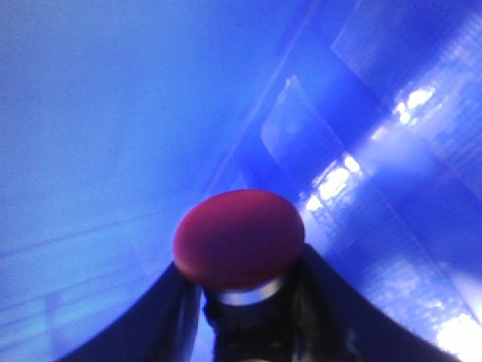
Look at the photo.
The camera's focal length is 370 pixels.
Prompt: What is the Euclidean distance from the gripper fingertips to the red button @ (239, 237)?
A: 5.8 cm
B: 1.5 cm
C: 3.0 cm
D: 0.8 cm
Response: C

